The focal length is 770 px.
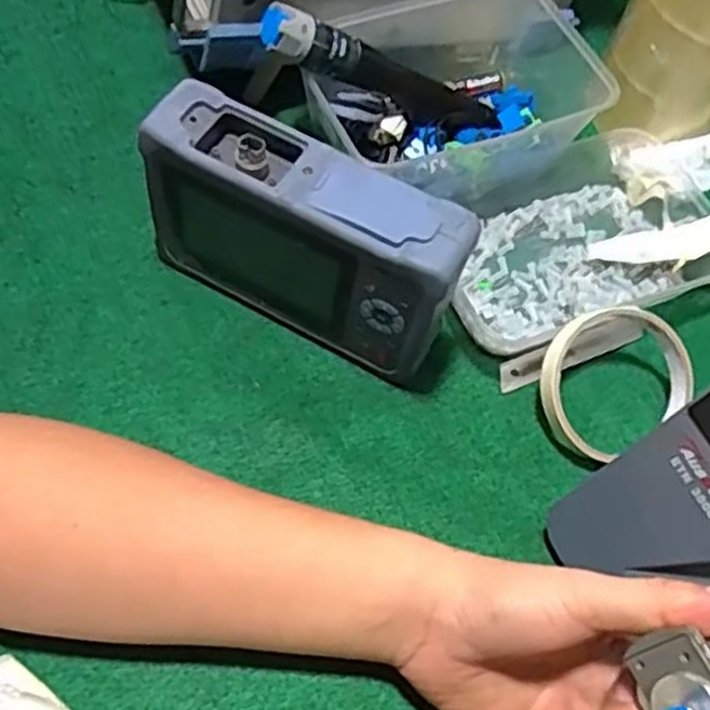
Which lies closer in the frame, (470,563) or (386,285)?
(470,563)

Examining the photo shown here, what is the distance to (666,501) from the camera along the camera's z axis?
0.333m

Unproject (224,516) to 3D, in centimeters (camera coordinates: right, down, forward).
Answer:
(-5.6, 6.9, 32.6)

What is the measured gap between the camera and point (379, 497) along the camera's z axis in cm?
40.8

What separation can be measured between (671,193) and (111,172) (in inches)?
14.27

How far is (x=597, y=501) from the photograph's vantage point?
0.361 metres

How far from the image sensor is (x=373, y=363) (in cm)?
43.9

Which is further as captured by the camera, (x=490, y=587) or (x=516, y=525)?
(x=516, y=525)

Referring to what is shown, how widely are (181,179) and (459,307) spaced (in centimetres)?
17.4

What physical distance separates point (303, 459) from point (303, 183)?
5.64 inches

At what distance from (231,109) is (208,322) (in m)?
0.119

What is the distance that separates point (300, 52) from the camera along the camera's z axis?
1.471 feet

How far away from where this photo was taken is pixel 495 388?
0.453m

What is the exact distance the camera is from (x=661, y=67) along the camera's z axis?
0.522 m

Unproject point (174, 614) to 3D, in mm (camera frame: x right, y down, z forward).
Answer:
(-77, 111, 321)

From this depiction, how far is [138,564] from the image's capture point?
1.017 feet

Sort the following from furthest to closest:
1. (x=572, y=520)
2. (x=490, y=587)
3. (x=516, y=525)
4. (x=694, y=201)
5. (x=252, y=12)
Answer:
(x=694, y=201)
(x=252, y=12)
(x=516, y=525)
(x=572, y=520)
(x=490, y=587)

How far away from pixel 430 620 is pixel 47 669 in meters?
0.180

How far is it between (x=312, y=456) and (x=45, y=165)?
25.9cm

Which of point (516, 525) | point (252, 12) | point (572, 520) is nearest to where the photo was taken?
point (572, 520)

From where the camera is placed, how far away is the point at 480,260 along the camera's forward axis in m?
0.490

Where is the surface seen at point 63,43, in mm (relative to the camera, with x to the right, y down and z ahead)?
(-208, -221, 553)

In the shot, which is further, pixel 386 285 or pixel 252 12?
pixel 252 12
